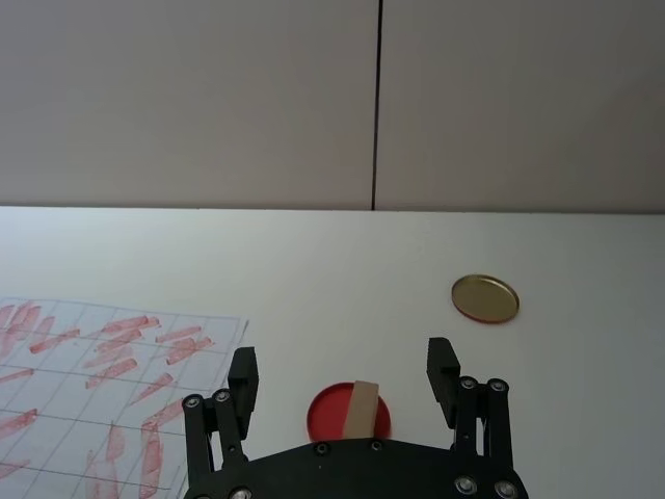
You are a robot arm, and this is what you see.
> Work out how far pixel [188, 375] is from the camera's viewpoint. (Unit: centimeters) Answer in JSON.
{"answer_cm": 36.4}
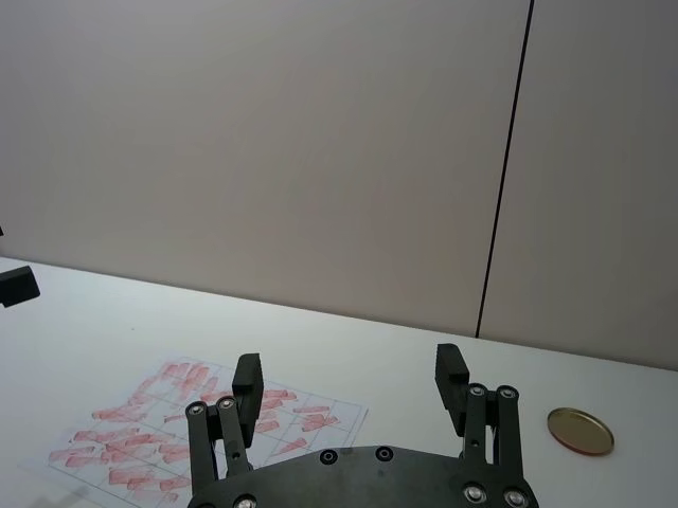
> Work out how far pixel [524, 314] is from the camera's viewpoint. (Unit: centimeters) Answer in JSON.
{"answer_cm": 61.5}
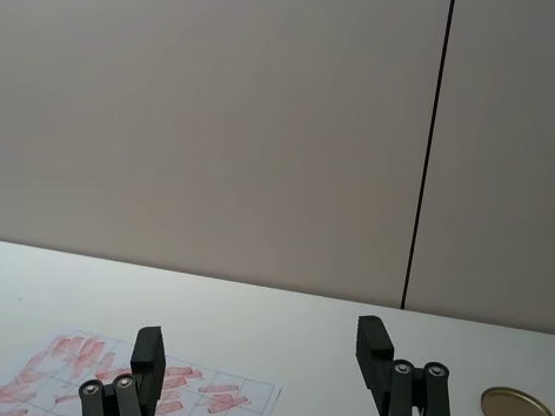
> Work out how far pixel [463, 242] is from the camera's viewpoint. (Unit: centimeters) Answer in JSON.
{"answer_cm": 61.3}
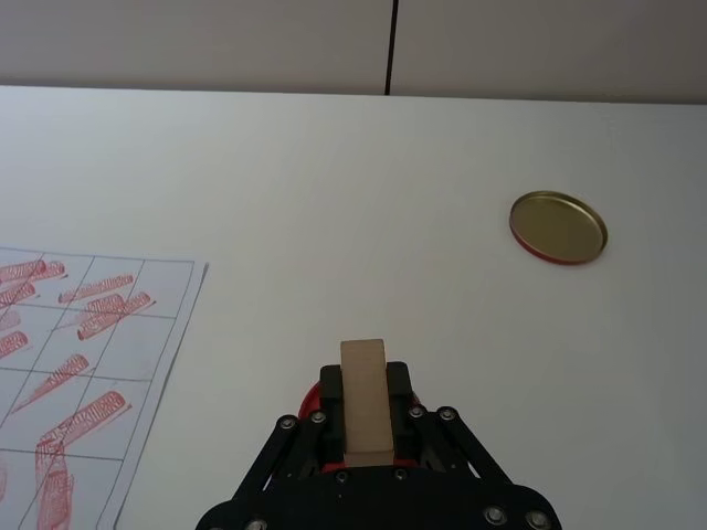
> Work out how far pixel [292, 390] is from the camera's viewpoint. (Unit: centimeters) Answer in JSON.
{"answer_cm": 24.6}
